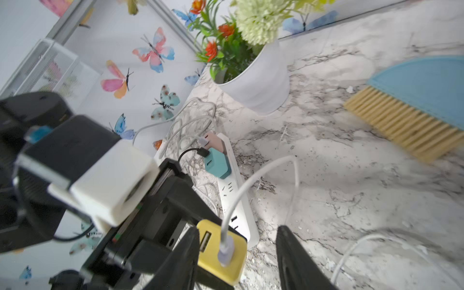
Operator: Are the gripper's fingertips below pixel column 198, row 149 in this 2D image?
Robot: yes
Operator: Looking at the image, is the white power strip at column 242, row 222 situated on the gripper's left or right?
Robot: right
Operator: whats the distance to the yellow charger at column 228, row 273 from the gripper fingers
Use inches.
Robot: 0.9
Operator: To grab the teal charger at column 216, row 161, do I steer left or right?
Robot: left
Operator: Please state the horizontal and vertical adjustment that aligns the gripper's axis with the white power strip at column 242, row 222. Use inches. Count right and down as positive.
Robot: 0.5, 4.7
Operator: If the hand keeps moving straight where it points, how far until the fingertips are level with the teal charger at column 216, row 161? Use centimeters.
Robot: 17.6
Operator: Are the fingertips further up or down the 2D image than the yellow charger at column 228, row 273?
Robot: up
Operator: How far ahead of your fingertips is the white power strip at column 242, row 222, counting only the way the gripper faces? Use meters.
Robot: 0.105
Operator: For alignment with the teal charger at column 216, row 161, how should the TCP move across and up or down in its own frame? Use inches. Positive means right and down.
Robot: -1.2, 2.5
